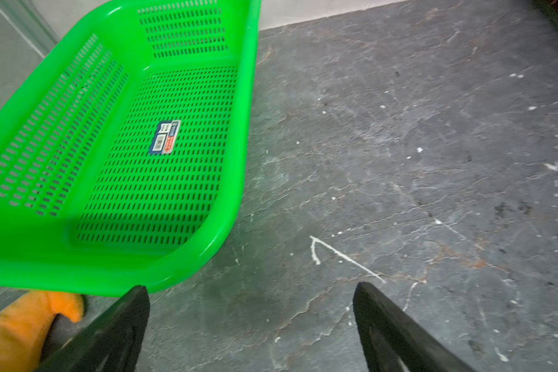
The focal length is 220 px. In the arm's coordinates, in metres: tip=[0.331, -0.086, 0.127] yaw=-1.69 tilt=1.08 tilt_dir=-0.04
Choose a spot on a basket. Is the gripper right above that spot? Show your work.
Basket: pixel (245, 124)
Where the gripper would land: (272, 320)
Error right in the image: about -0.006 m
Error up in the image: about 0.119 m
Image right, in the arm's axes = (cos(yaw), sin(yaw)) = (cos(-1.69), sin(-1.69)) = (-0.119, -0.993)
Image up, in the arm's axes = (-sin(yaw), cos(yaw)) = (0.993, -0.119)
Move = error right * image right + error up * image up = -0.006 * (-0.119, -0.993) + 0.119 * (0.993, -0.119) = (0.119, -0.008) m
Goal = tip + move = (0.331, -0.086) + (0.119, -0.008) = (0.450, -0.094) m
Distance to move = sqrt(0.119^2 + (-0.008)^2) = 0.119 m
Lined up (within 0.02 m)? 0.119 >= 0.02, so no
